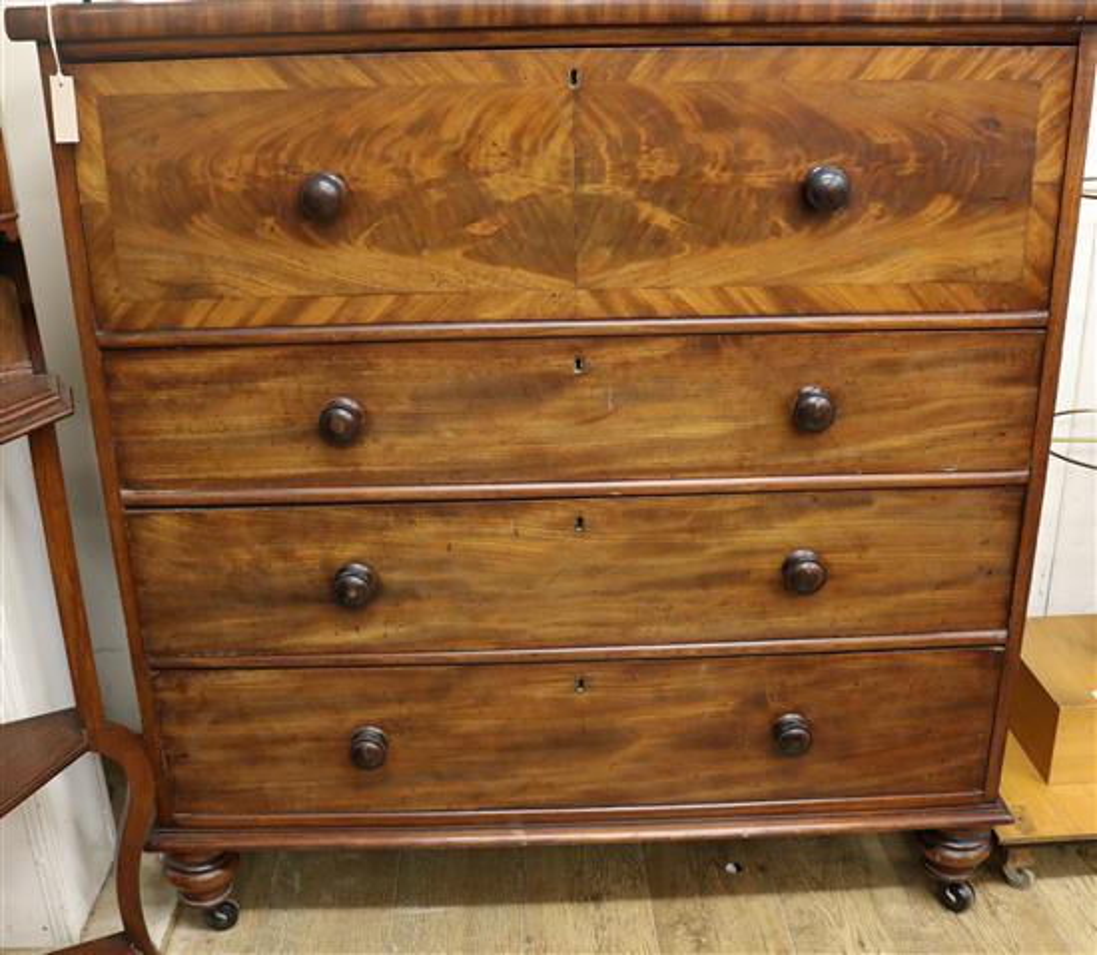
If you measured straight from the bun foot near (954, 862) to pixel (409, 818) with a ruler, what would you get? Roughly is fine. I'd say 75 cm.
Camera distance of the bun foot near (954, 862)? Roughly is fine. Its depth is about 235 cm.
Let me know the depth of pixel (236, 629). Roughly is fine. Maybe 218 cm.
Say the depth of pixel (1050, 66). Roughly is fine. The camera is 196 cm from pixel (1050, 66).
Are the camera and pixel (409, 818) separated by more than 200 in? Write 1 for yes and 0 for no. 0
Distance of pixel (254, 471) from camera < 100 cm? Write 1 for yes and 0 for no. 0
